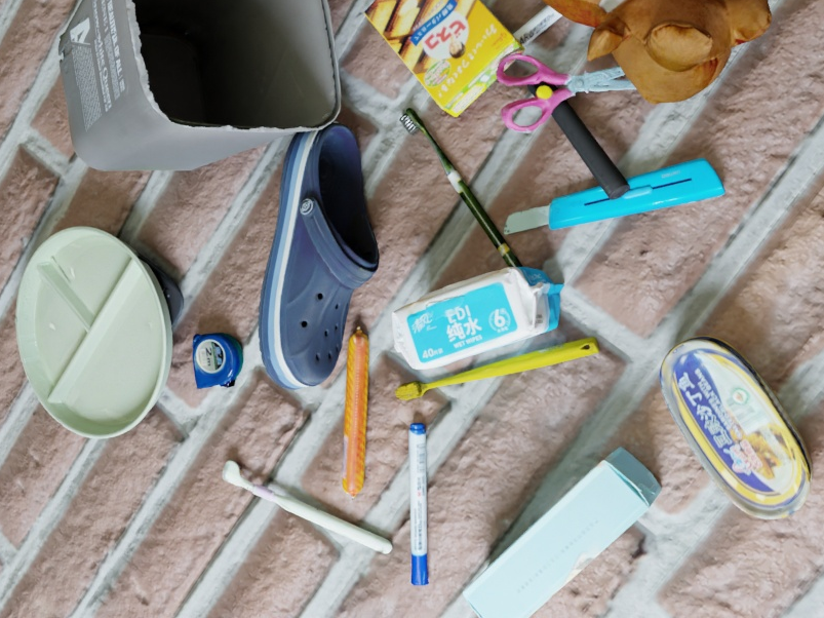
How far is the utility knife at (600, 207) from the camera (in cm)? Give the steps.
Opposite edges: (506, 222), (718, 175)
Physical size across the view ≈ 18.5 cm
Apparent size = √((718 − 506)² + (222 − 175)²) = 217 px
Focal length ≈ 940 px
Depth = focal length × physical size / apparent size = 940 × 18.5 / 217 = 80.1 cm
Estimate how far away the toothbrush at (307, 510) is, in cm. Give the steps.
Opposite edges: (223, 468), (390, 552)
Physical size across the view ≈ 18.2 cm
Apparent size = √((390 − 223)² + (552 − 468)²) = 187 px
Depth = focal length × physical size / apparent size = 940 × 18.2 / 187 = 91.5 cm
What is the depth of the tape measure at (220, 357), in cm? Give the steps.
Opposite edges: (217, 332), (217, 386)
Physical size across the view ≈ 5.5 cm
Apparent size = 386 − 332 = 54 px
Depth = focal length × physical size / apparent size = 940 × 5.5 / 54 = 95.7 cm
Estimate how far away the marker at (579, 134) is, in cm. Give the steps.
Opposite edges: (541, 83), (621, 195)
Physical size across the view ≈ 11.8 cm
Apparent size = √((621 − 541)² + (195 − 83)²) = 138 px
Depth = focal length × physical size / apparent size = 940 × 11.8 / 138 = 80.4 cm
